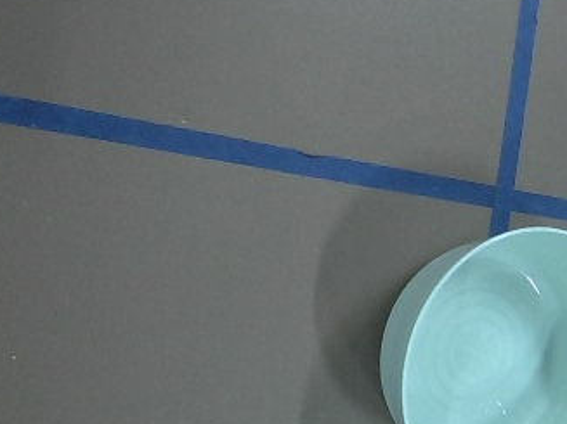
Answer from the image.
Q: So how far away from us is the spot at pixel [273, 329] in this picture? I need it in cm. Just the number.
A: 33
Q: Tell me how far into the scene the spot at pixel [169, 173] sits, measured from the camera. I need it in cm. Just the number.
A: 31
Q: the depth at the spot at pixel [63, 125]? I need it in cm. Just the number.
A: 30
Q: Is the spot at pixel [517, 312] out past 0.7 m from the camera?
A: no
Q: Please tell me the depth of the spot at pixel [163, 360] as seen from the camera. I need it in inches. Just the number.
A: 12
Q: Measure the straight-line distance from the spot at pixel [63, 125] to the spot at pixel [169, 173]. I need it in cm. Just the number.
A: 4
